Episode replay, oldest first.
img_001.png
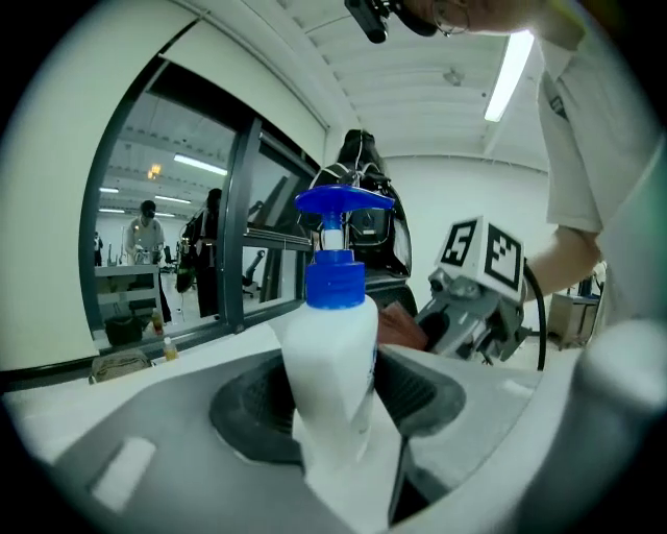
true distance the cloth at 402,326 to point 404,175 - 2.72 m
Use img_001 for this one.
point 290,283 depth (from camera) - 1.79 m
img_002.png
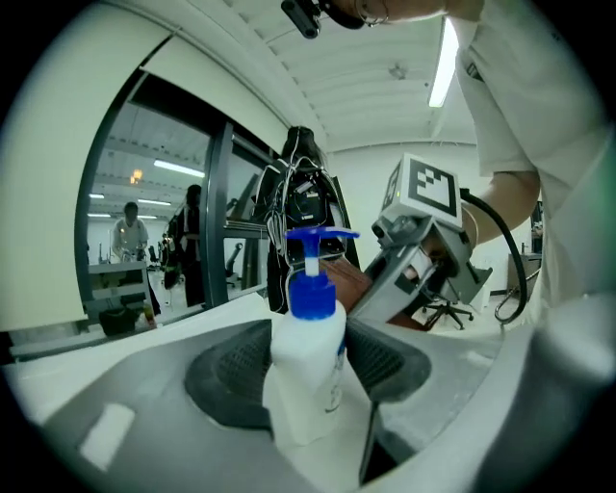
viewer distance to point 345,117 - 1.82 m
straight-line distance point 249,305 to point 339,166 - 2.79 m
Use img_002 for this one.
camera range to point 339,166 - 2.45 m
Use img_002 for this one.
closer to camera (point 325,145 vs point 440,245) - point 440,245
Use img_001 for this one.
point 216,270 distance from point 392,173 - 2.68 m
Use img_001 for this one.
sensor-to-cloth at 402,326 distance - 0.16 m
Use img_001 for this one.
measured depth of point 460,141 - 1.61 m
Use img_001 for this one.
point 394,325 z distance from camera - 0.16 m
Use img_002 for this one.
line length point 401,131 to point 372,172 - 0.97 m
